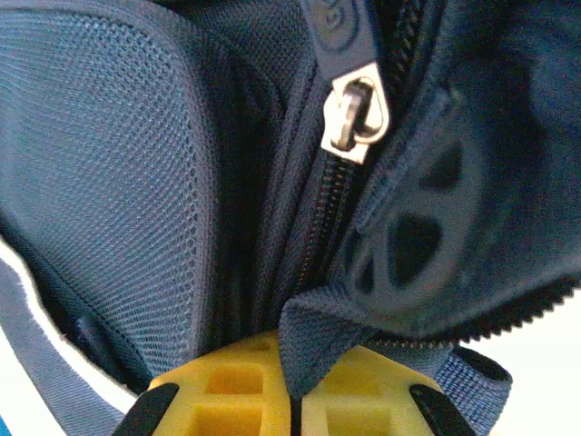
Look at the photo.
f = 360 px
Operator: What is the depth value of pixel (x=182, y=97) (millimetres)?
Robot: 75 mm.
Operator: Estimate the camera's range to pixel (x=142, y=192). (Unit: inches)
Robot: 3.6 in.
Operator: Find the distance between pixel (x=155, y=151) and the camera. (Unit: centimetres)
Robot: 8.5 cm.
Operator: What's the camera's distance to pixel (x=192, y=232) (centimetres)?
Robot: 8.0 cm.
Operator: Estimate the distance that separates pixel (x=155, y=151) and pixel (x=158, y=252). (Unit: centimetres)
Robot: 2.5 cm.
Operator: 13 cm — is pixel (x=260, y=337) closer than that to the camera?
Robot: Yep.
